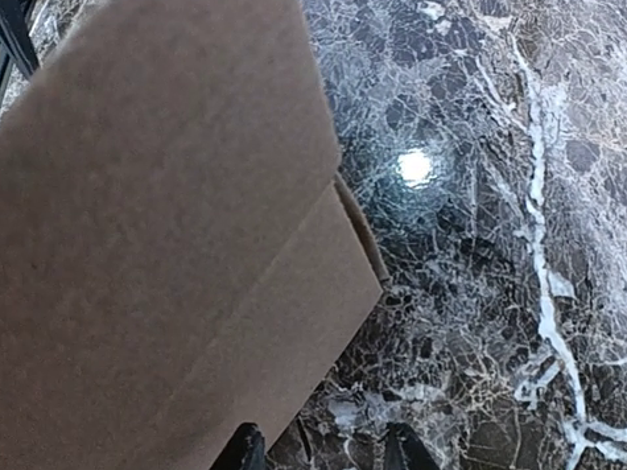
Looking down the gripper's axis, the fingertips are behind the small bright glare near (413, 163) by 12.1 cm.
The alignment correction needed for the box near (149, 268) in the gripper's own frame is 2.4 cm left and 5.5 cm up.
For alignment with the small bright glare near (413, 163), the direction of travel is right.
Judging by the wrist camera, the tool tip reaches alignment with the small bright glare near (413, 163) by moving up.
